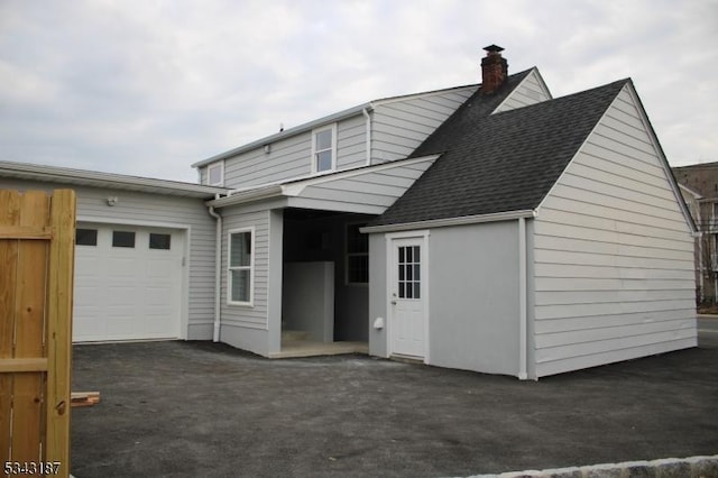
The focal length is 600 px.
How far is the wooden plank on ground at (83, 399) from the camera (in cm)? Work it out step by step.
Opposite edges: (70, 399), (100, 398)
True span ≈ 23.3 cm
Span in the image = √((100 − 70)² + (399 − 398)²) = 30 px
Distance = focal length × true span ÷ span in the image = 600 × 23.3 ÷ 30 = 466.0 cm
